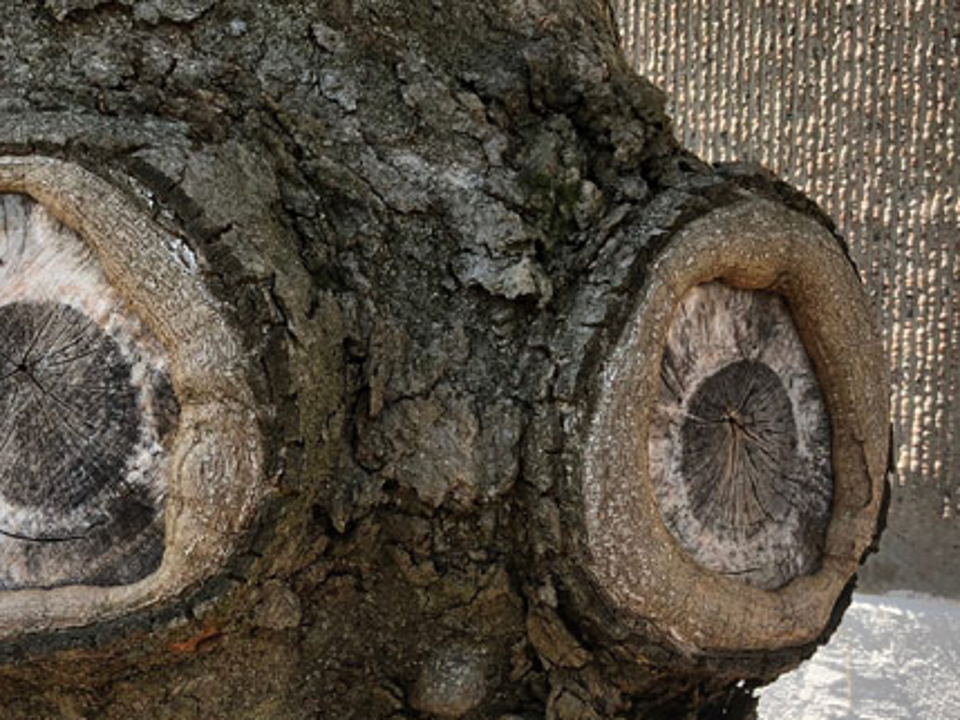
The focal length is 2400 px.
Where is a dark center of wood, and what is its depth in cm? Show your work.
Pixel: (45, 405)
Edge pixels: (16, 302), (74, 508)
Apparent span = √((74 - 16)² + (508 - 302)²) = 214 px
Actual span ≈ 9.0 cm
Distance from the camera = focal length · actual span / apparent span = 2400 · 9.0 / 214 = 100.9 cm
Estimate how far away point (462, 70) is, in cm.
108.6
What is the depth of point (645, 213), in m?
1.039
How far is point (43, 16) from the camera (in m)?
1.059
